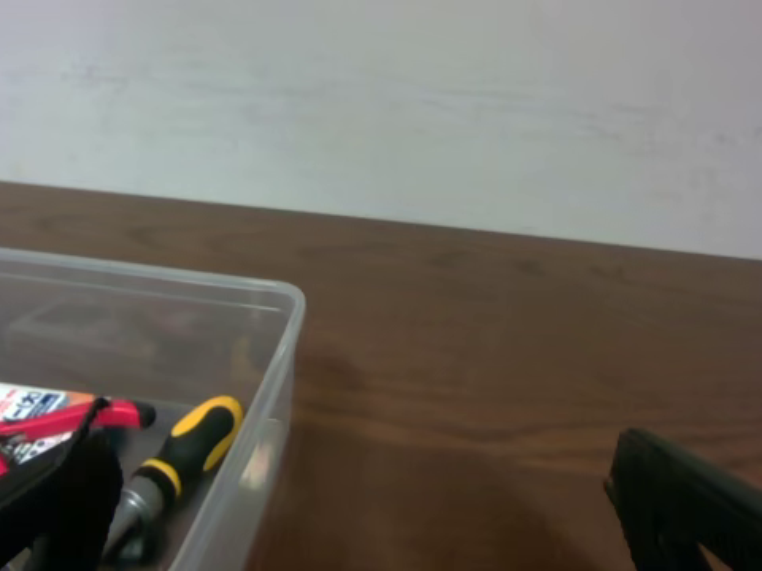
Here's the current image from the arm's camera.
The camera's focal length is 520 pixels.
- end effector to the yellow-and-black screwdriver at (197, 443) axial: 6 in.
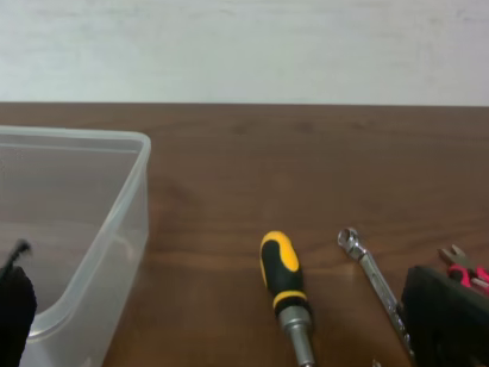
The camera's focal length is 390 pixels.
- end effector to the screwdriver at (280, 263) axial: 6 in.
